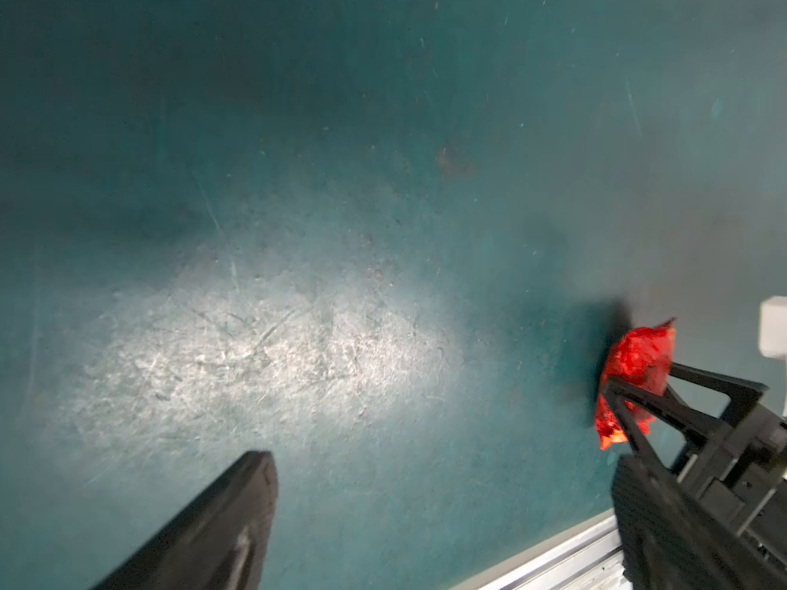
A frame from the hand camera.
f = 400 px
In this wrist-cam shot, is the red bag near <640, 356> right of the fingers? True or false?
true
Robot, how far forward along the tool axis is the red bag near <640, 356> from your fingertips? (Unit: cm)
Approximately 16.2 centimetres.
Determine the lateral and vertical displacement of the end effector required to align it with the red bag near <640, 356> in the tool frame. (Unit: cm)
Right by 14.0 centimetres, down by 10.5 centimetres.
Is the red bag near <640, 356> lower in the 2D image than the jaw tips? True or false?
False.
